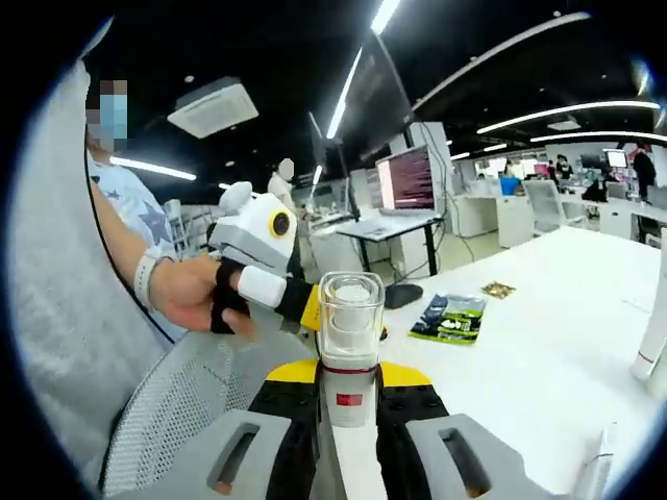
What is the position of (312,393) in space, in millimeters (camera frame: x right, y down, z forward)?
(-14, 51, 74)

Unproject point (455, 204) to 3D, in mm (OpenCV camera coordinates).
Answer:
(1768, -928, 3202)

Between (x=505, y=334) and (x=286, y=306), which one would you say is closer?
(x=286, y=306)

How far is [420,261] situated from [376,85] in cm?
170.6

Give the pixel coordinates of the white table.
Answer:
[542,313]

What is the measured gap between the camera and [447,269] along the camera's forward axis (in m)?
2.29

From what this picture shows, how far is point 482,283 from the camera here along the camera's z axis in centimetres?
43.6

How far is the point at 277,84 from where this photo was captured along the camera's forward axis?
192.3 centimetres

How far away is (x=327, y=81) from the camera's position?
2076 millimetres

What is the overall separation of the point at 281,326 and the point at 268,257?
72 mm

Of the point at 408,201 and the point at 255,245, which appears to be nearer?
the point at 255,245

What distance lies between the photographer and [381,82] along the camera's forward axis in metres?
0.48

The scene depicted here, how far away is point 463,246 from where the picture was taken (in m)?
2.93

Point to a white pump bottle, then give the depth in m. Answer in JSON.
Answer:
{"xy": [350, 333], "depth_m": 0.092}

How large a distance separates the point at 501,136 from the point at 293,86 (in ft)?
16.13

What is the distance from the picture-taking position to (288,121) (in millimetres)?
2897

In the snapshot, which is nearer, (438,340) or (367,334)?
(367,334)

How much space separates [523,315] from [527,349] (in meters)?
0.09

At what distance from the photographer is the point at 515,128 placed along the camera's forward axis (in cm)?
334.5
